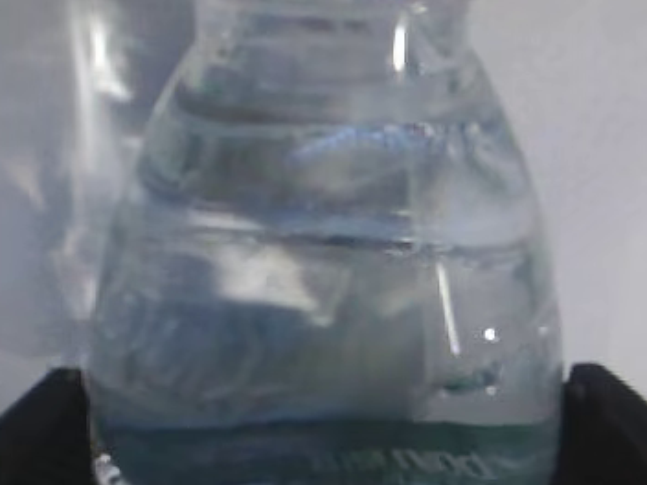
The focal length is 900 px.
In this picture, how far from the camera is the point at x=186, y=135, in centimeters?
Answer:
approximately 12.7 centimeters
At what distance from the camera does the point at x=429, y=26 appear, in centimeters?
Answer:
approximately 12.7 centimeters
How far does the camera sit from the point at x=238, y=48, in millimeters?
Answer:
approximately 122 millimeters
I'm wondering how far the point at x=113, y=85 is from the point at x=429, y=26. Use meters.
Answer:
approximately 0.045 meters
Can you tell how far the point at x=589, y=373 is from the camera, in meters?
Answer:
approximately 0.113 meters
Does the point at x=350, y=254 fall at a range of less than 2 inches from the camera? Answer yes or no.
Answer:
no
